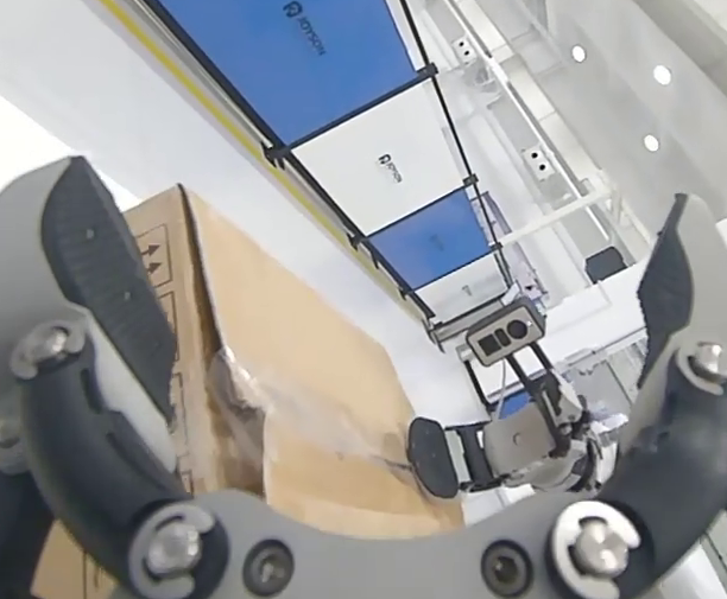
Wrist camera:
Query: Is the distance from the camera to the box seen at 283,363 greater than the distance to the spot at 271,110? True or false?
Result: False
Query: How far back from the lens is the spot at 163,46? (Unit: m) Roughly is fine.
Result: 2.52 m
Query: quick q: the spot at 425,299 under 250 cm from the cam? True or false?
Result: False
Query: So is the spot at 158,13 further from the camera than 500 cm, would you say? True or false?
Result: False
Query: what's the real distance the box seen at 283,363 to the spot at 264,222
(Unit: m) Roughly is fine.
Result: 2.70 m
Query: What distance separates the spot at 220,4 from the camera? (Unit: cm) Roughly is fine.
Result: 240 cm
